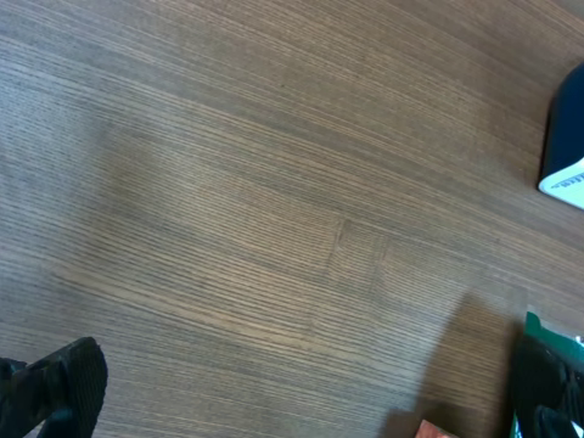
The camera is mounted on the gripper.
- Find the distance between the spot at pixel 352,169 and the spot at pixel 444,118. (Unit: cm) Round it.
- 10 cm
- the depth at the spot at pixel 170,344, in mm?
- 241 mm
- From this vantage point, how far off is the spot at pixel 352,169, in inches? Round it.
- 11 in
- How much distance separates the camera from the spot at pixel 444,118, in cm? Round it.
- 32 cm
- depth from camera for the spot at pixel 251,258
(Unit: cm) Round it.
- 26 cm
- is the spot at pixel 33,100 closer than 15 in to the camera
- Yep
